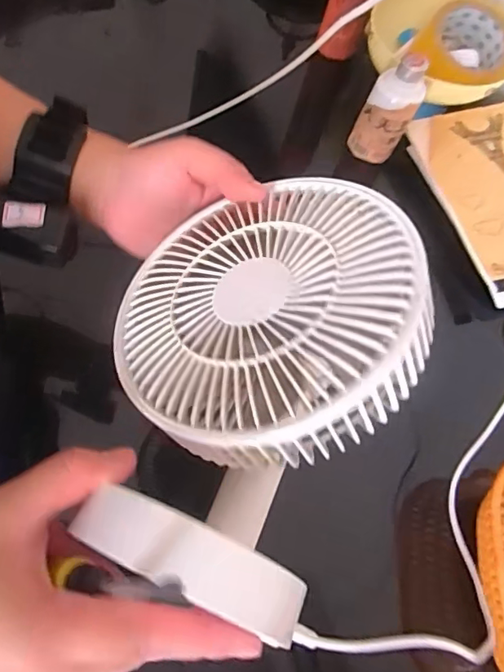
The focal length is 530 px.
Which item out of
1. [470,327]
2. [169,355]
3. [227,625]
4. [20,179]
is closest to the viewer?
[227,625]

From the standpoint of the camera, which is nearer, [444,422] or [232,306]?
[232,306]

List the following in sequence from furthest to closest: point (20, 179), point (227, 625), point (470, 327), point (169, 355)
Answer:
1. point (470, 327)
2. point (20, 179)
3. point (169, 355)
4. point (227, 625)

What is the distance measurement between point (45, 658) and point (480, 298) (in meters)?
0.55

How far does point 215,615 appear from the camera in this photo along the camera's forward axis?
0.641 ft

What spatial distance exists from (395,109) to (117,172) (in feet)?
1.25

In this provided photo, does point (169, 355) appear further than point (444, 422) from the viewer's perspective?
No

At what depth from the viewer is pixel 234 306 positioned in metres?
0.24

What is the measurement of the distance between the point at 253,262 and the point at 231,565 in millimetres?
134

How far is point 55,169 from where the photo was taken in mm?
298

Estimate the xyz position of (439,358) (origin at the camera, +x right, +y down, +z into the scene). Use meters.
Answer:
(0.205, 0.021, 0.634)

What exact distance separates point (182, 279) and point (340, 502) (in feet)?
1.59

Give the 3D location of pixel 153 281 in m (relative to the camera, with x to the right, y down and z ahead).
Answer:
(-0.054, -0.030, 0.273)

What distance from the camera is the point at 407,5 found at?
67.0cm

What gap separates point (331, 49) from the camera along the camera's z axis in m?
0.70

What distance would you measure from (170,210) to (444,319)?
0.42m

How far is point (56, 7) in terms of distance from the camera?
3.256 ft

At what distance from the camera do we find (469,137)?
621 millimetres

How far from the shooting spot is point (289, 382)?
21.3cm

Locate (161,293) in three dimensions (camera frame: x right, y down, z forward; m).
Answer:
(-0.049, -0.023, 0.266)

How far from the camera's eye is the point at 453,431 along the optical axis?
0.63 meters

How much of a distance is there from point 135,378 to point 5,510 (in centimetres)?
7.9
